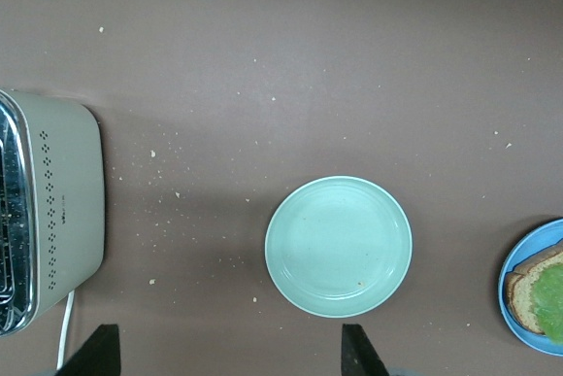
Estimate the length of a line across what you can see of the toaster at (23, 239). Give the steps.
Physical span: about 23.6 cm
Edges: (23, 92), (23, 327)
Span in the image = 327 - 92 = 235 px
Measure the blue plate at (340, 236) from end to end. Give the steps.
Physical span: about 19.6 cm
Edges: (287, 298), (389, 195)
Span in the image = sqrt((389 - 287)^2 + (298 - 195)^2) = 145 px
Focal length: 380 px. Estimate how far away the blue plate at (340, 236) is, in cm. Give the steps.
Depth = focal length * physical span / span in the image = 380 * 19.6 / 145 = 51.4 cm
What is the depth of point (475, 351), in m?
0.55
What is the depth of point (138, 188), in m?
0.52
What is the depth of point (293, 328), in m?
0.55
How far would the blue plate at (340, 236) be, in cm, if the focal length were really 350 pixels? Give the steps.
Depth = focal length * physical span / span in the image = 350 * 19.6 / 145 = 47.3 cm
